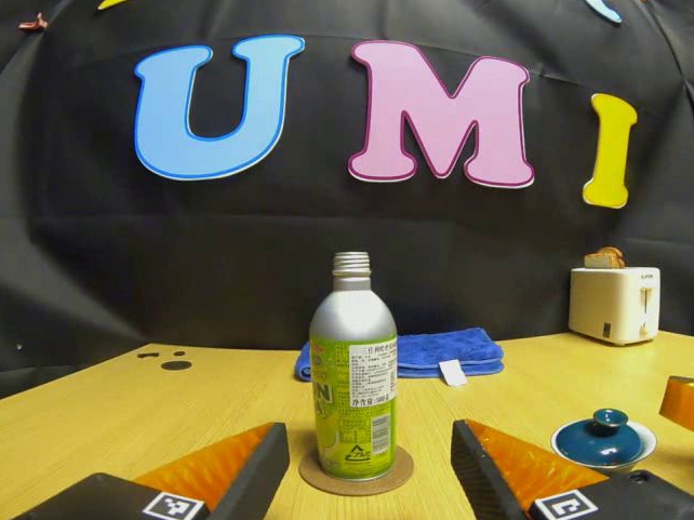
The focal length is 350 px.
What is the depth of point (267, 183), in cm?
53.8
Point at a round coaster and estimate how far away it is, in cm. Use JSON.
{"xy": [309, 468], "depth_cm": 24.3}
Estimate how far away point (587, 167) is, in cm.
62.3
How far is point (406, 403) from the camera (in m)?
0.390
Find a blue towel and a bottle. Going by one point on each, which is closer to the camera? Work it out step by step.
Blue towel: pixel (468, 346), depth ≈ 54.9 cm
Bottle: pixel (352, 335), depth ≈ 22.3 cm
Depths: 22.3 < 54.9
Answer: bottle
